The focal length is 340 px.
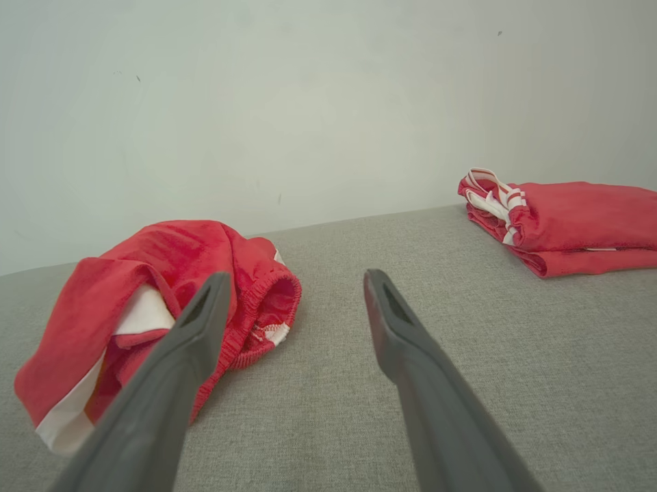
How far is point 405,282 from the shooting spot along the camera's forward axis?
0.301m

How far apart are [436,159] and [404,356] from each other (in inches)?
22.57

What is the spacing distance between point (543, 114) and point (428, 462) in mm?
651

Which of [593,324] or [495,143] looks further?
[495,143]

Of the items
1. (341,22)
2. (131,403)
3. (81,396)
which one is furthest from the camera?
(341,22)

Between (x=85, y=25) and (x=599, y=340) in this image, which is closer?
(x=599, y=340)

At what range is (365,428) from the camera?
188 mm

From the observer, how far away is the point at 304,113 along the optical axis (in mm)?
576

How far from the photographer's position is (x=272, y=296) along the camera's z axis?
259mm

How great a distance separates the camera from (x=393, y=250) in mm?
359

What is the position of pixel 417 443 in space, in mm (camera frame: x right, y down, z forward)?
(18, 40, 66)

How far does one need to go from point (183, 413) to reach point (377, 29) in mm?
593

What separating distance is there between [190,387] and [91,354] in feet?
0.455

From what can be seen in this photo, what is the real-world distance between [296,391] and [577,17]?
0.648 metres

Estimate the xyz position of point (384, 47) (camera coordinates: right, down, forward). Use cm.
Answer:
(8.5, -30.2, 53.6)

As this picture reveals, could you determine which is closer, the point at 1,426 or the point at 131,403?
the point at 131,403

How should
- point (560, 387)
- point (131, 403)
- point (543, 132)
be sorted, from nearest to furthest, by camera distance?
point (131, 403), point (560, 387), point (543, 132)

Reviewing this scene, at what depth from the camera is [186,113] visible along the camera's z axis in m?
0.579

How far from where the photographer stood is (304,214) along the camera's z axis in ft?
2.118

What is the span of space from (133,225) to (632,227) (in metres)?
0.753

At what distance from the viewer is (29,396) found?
163 millimetres

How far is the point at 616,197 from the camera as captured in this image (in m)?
0.341

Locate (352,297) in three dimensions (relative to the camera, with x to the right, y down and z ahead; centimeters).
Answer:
(2.1, 4.6, 29.2)
